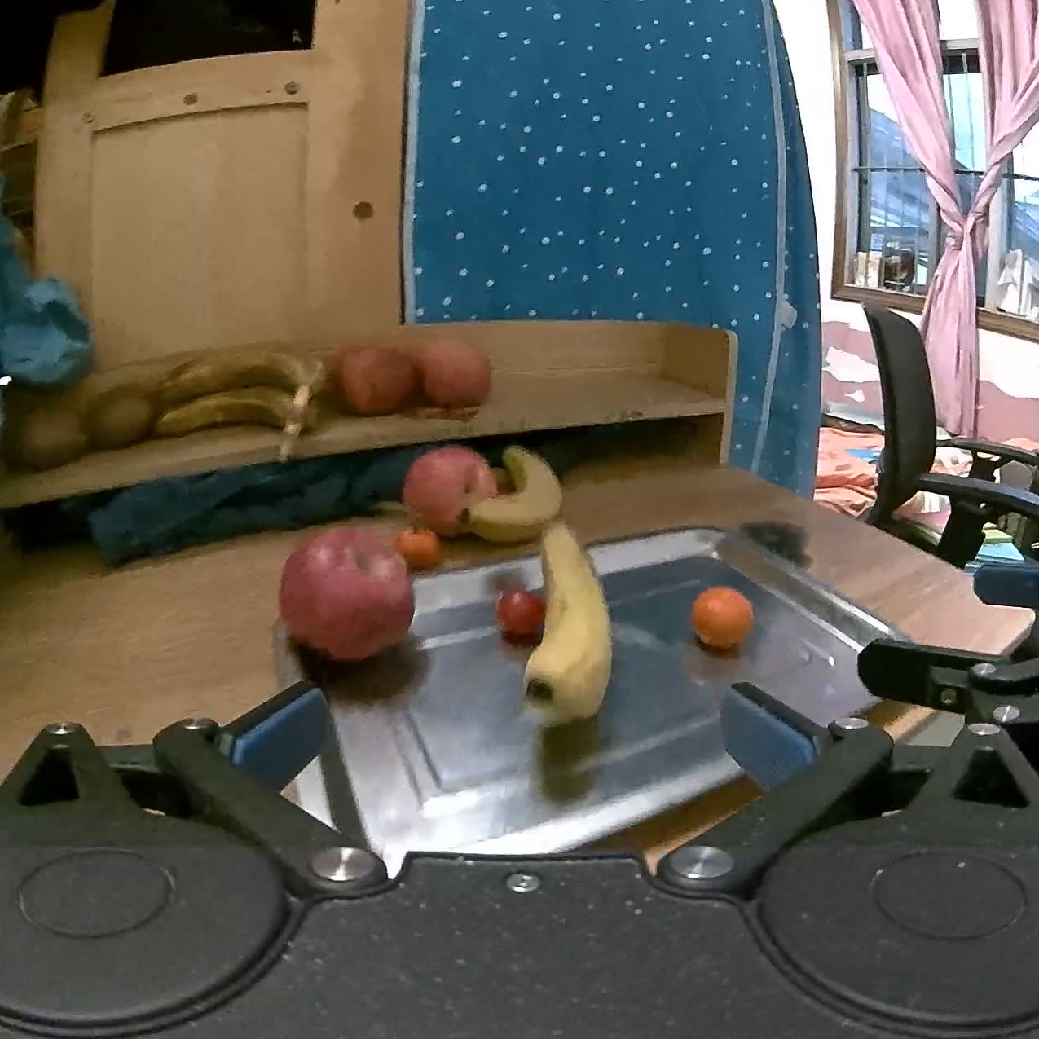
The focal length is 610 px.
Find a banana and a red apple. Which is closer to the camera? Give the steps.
Banana: pixel (568, 672), depth ≈ 21.7 cm
Red apple: pixel (346, 588), depth ≈ 26.6 cm
Comparison: 21.7 < 26.6
Answer: banana
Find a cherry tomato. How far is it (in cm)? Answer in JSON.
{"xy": [518, 610], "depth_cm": 31.4}
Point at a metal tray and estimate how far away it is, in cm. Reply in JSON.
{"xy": [437, 761], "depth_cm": 23.5}
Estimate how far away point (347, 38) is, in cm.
39.8
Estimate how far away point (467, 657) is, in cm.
30.2
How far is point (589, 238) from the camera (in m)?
0.580
